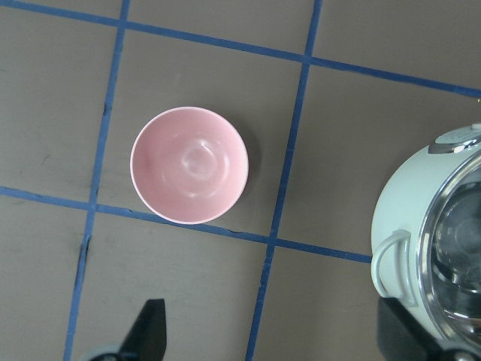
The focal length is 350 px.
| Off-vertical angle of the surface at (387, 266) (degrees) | 6 |
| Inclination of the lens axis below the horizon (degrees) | 87 |
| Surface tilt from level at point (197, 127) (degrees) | 55 |
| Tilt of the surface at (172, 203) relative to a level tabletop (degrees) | 59 |
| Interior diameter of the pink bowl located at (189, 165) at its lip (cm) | 12.6 |
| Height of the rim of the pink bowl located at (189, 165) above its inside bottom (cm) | 4.5 |
